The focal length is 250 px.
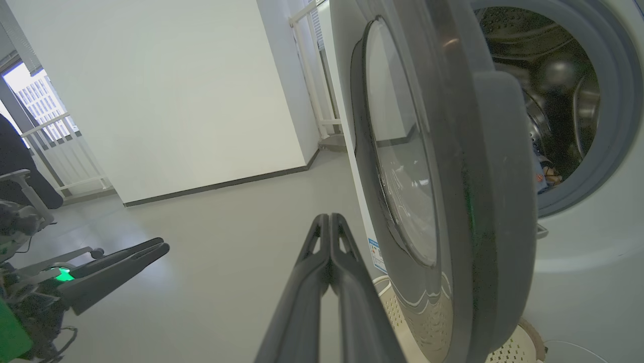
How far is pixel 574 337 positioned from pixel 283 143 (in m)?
1.491

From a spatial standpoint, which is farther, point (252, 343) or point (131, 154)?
point (131, 154)

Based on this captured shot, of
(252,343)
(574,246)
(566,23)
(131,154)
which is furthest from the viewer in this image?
(131,154)

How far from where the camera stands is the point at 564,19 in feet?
0.731

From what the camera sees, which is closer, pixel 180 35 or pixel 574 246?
pixel 574 246

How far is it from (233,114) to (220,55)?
340 millimetres

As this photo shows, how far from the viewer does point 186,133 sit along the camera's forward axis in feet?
5.508

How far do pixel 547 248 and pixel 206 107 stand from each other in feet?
5.687

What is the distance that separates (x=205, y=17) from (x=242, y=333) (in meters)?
1.538

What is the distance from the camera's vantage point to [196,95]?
1550 mm

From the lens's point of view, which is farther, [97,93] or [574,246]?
[97,93]

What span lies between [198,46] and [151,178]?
3.459 ft

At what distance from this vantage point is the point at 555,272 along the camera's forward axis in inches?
12.73

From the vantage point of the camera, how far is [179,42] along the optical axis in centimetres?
141.3

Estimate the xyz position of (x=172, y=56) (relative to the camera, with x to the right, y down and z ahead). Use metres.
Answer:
(-0.897, -0.748, 1.452)

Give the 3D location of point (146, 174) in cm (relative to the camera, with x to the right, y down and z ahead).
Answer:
(-132.1, -4.8, 182.9)

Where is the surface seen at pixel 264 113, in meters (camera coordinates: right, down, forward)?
(-0.352, -0.417, 1.535)

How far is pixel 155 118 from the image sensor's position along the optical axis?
1665 mm

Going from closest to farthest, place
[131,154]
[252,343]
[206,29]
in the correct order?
[252,343], [206,29], [131,154]

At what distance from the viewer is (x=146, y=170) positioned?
5.960 ft

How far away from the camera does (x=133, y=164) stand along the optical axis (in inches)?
71.41

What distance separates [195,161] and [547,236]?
187.7 centimetres

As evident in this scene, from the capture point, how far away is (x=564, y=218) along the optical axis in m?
0.303
